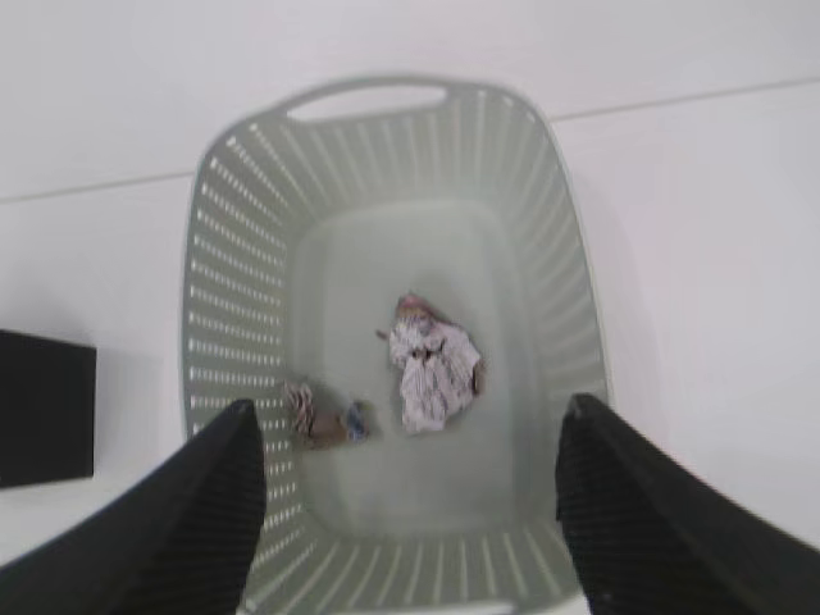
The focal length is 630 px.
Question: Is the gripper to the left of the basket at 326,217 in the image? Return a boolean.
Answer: false

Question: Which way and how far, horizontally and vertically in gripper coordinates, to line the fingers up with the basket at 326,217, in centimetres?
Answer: left 3.9 cm and down 3.5 cm

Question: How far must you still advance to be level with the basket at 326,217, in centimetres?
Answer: around 22.6 cm

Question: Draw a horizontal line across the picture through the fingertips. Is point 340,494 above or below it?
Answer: below

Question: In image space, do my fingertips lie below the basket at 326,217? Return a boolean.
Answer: true

